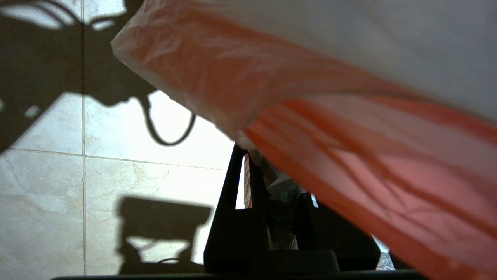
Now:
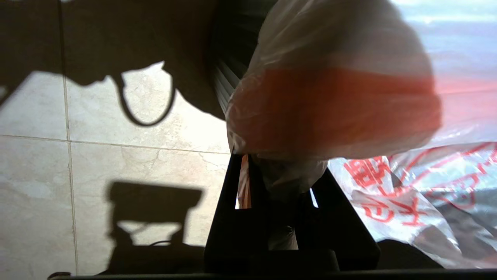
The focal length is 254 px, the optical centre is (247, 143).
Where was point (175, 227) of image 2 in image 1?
[184, 244]
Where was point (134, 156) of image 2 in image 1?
[145, 171]
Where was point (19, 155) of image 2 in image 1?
[37, 168]
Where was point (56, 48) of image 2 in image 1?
[77, 67]
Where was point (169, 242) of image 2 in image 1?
[177, 259]
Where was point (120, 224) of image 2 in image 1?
[129, 239]
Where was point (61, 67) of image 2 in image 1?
[81, 84]
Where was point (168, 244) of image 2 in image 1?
[176, 262]
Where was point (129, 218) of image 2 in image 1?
[138, 234]
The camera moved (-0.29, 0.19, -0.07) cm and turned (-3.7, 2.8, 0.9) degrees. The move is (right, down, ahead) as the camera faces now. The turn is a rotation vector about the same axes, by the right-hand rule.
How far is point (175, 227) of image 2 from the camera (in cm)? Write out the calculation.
In image 1: (184, 244)
Lens distortion: small
Corrected for the turn = (184, 244) rotated by (3.7, -2.8, -0.9) degrees = (174, 228)
Shift in x = 174 - 175 = -1 px, too small to triangulate
Depth ~ 49.9 cm
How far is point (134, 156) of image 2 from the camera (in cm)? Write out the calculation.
In image 1: (145, 171)
Lens distortion: small
Corrected for the turn = (145, 171) rotated by (3.7, -2.8, -0.9) degrees = (131, 157)
Shift in x = 131 - 134 = -3 px, too small to triangulate
Depth ~ 39.6 cm
